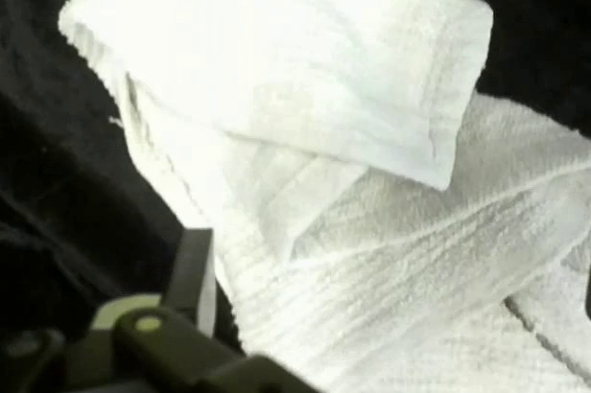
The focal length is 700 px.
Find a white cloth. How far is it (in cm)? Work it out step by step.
Pixel: (279, 41)
Endpoints: (229, 295), (486, 55)
Size in pixels = √((486 - 229)² + (295 - 55)²) = 352 px
Physical size ≈ 12.2 cm
Depth = focal length × physical size / size in pixels = 700 × 12.2 / 352 = 24.3 cm
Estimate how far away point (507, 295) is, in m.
0.24
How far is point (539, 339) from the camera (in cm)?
25.5
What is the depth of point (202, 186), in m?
0.26
